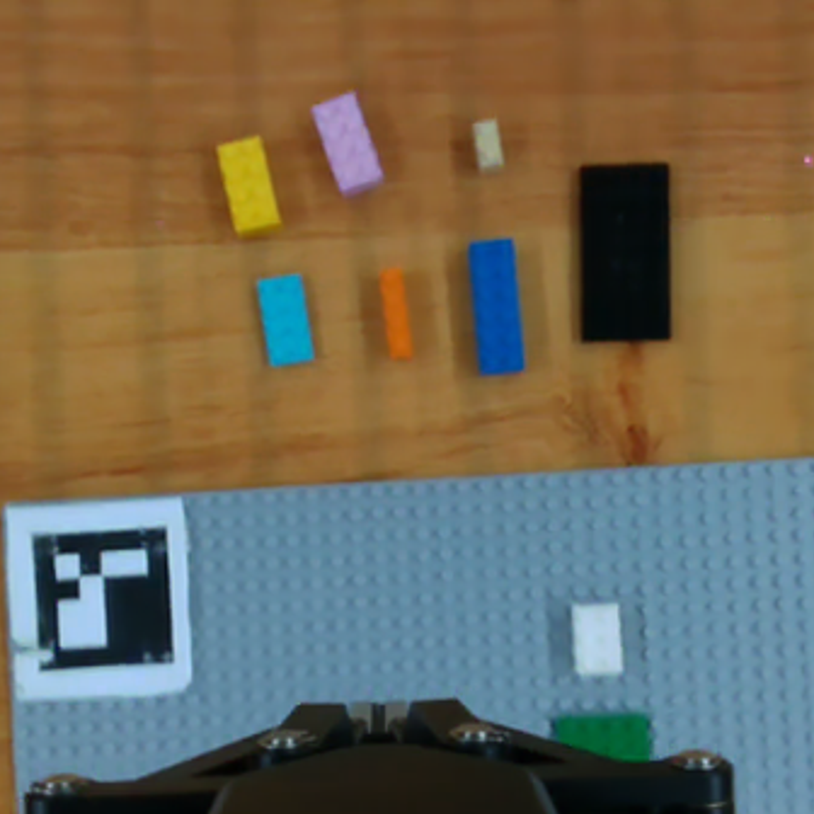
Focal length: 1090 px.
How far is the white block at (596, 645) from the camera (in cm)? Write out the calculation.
True size ≈ 2.6 cm
Opposite edges: (594, 605), (598, 678)
Size in the image = √((598 - 594)² + (678 - 605)²) = 73 px
Depth = focal length · true size / size in the image = 1090 · 2.6 / 73 = 38.8 cm
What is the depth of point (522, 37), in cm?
40.4
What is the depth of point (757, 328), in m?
0.399
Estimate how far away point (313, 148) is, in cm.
40.7
